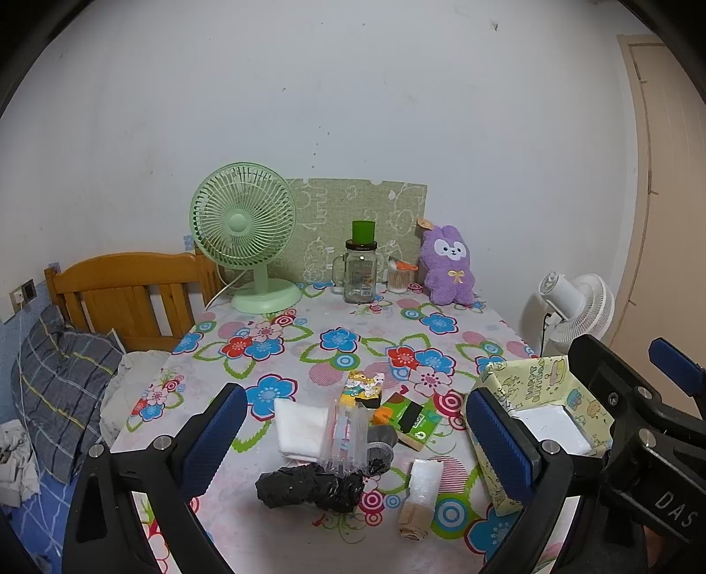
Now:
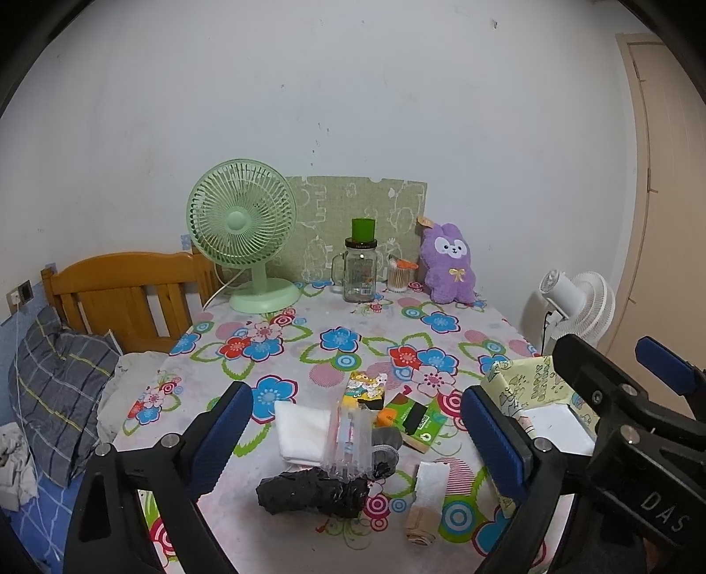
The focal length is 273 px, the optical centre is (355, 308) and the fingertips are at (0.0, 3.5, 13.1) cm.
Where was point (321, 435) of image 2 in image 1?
[318, 432]
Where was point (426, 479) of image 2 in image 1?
[419, 476]
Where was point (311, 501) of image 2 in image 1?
[308, 496]
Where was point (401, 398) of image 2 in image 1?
[397, 397]
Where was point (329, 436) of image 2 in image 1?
[327, 433]
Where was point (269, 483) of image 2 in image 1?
[268, 478]
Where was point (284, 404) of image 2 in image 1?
[284, 401]
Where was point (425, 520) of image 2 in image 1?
[418, 516]
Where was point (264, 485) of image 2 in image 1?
[263, 479]
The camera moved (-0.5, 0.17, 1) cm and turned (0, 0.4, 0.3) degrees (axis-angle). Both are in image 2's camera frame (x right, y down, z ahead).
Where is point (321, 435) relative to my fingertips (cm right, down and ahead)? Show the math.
Same point in image 1: (318, 432)
Lens distortion: small
With the camera's turn undone = (318, 432) rotated by (0, -0.4, -0.3) degrees = (317, 432)
Disparity in x = 317 - 321 = -4 px, too small to triangulate
Depth ~ 24.3 cm
Right of the camera ~ -3.4 cm
Down from the camera ~ 12.3 cm
From the fingertips = (right, down, depth) - fingertips = (-3.4, 12.3, 24.3) - (0.0, 3.5, 13.1) = (-3.4, 8.8, 11.2) cm
Between the fingers? no
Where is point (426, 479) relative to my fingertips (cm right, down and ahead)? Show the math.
Same point in image 1: (419, 476)
Lens distortion: too large to triangulate
Depth ~ 22.6 cm
Right of the camera ~ 7.0 cm
Down from the camera ~ 17.0 cm
From the fingertips = (right, down, depth) - fingertips = (7.0, 17.0, 22.6) - (0.0, 3.5, 13.1) = (7.0, 13.5, 9.5) cm
Between the fingers? no
